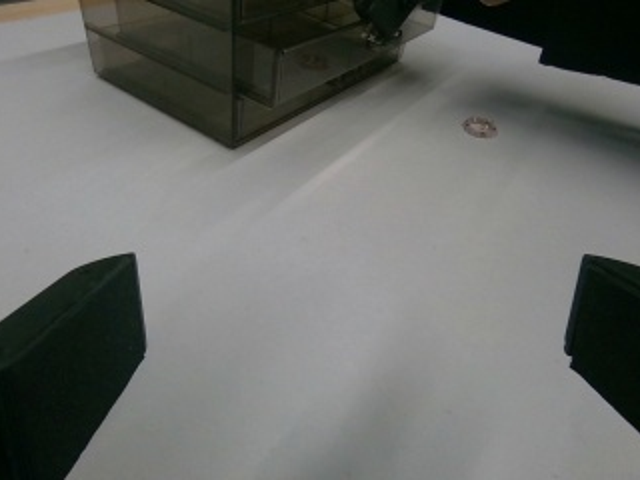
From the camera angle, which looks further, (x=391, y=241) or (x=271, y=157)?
(x=271, y=157)

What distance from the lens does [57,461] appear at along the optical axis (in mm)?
64

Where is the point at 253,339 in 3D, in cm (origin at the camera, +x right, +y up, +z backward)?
(-2.7, -4.0, -17.6)

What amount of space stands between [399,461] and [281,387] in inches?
1.93

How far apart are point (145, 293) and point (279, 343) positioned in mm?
61

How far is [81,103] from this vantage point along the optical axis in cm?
28.1

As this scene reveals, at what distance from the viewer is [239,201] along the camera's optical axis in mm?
236

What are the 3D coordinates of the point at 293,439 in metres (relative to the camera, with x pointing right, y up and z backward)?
(-0.009, -0.069, -0.150)

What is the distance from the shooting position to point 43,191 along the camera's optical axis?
218mm

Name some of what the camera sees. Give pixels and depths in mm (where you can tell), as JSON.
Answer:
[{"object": "box", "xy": [223, 61], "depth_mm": 238}, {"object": "ring", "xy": [479, 127]}]

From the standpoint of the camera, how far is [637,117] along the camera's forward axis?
16.08 inches

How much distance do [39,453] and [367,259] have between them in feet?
0.564

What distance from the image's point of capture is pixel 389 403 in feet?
0.542

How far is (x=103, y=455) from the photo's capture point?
0.449 ft

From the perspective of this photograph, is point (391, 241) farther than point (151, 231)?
Yes

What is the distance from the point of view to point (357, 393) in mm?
166

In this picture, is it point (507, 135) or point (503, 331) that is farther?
point (507, 135)

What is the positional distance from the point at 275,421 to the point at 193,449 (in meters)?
0.029
